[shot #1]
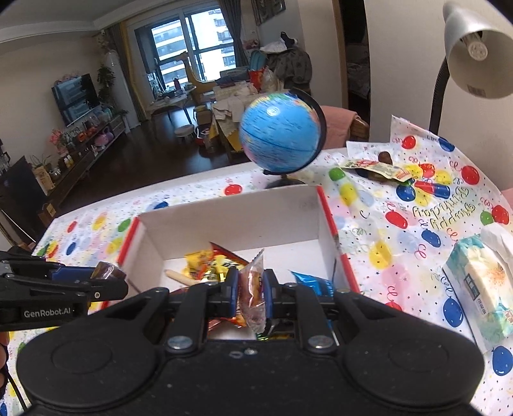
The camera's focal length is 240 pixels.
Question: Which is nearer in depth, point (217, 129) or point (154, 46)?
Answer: Point (217, 129)

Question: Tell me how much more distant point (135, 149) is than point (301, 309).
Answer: 3.04 m

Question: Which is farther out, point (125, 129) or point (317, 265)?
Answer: Point (125, 129)

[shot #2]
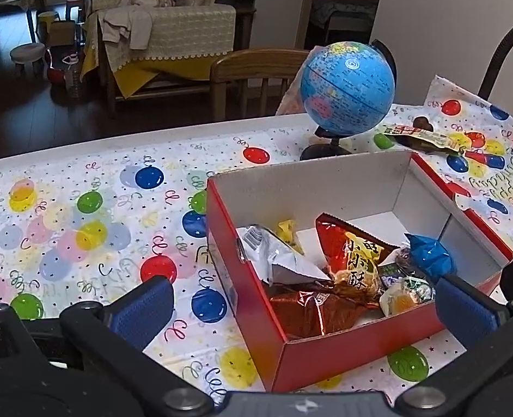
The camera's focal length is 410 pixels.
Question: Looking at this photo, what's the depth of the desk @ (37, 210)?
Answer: 0.52 m

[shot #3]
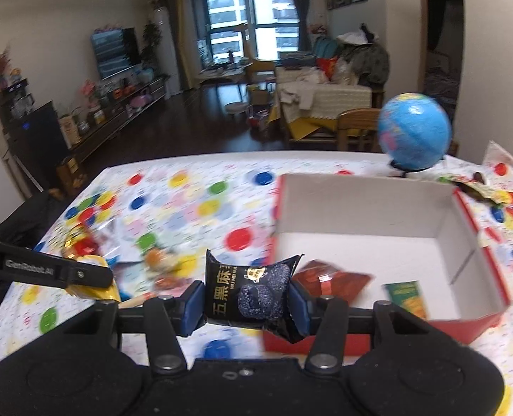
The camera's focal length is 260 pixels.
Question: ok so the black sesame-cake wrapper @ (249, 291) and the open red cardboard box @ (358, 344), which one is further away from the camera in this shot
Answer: The open red cardboard box

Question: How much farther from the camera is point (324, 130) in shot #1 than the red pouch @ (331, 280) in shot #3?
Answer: 0.10 m

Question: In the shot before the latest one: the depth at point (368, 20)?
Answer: 3.31 m

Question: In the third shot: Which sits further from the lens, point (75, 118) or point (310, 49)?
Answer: Point (310, 49)

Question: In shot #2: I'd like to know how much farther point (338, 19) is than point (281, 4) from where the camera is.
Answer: 1.17 m

